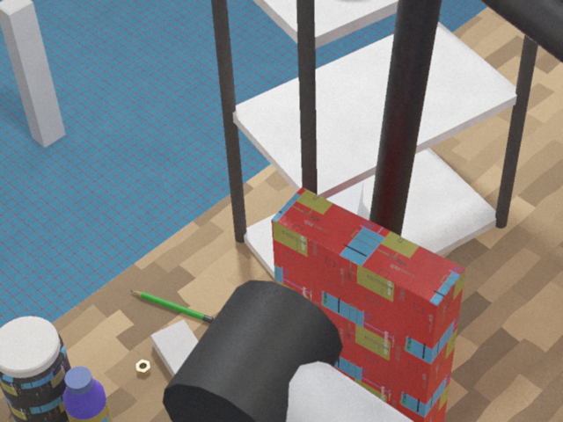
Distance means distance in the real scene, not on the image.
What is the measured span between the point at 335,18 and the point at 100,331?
0.565 meters

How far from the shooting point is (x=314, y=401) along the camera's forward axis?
893mm

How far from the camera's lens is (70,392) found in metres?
1.272

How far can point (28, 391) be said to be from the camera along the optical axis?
128.8 cm

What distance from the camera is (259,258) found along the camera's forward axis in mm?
1531

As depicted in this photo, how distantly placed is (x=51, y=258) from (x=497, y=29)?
1.319 meters

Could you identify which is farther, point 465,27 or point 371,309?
point 465,27

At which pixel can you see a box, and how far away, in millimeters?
[375, 301], 1165 millimeters

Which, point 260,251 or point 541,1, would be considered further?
point 260,251

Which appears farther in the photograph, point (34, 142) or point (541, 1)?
point (34, 142)

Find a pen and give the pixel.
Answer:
(174, 306)

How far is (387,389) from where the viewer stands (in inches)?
49.91

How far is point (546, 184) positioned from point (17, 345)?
77.7 centimetres

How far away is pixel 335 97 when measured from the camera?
1.389 m

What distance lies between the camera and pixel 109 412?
132.7 cm

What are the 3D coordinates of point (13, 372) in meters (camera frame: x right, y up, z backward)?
(-0.300, -0.181, -1.265)

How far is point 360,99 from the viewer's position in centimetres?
138.4

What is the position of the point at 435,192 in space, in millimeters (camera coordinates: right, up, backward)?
(217, 25, -1587)

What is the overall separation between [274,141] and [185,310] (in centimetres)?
27.7
